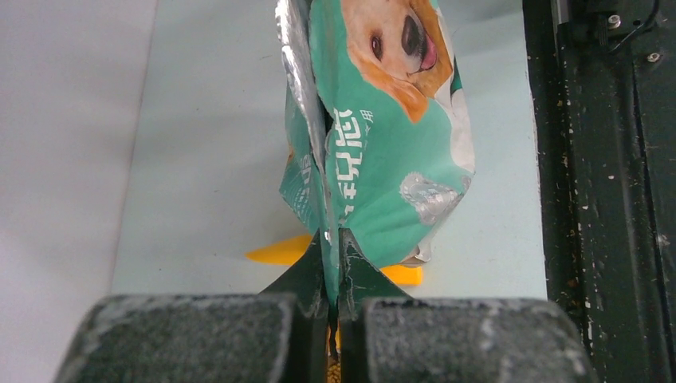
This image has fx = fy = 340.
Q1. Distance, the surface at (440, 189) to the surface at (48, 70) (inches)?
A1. 27.1 inches

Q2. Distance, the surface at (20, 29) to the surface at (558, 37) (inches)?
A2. 30.6 inches

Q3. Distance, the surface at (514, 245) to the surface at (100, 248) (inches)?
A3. 26.9 inches

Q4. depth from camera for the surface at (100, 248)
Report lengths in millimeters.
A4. 627 millimeters

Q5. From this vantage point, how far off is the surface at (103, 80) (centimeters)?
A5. 64.6 centimeters

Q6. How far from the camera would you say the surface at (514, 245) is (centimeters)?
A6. 37.5 centimeters

